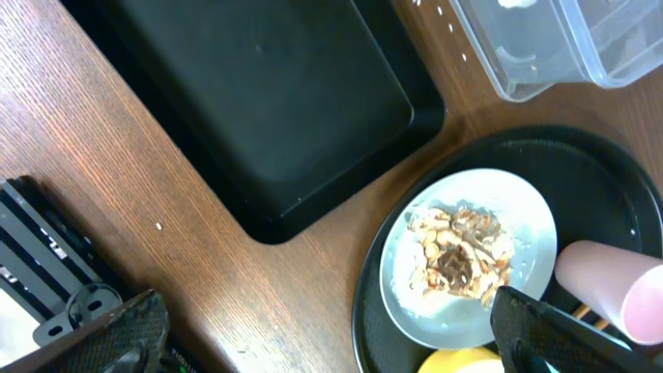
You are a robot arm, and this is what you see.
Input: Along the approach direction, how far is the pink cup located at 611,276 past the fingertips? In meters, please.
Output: 0.167 meters.
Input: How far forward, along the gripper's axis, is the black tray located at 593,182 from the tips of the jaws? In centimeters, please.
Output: 25.2 centimeters.
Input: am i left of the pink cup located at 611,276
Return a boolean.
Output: True
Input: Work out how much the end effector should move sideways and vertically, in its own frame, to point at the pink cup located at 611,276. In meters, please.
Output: Right by 0.255 meters and down by 0.134 meters.
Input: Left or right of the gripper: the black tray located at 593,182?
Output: Right.
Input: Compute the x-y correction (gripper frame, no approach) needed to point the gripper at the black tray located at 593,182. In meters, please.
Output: Right by 0.278 meters and down by 0.080 meters.
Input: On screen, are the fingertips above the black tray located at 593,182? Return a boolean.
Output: False.
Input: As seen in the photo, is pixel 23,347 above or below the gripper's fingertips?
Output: Below.
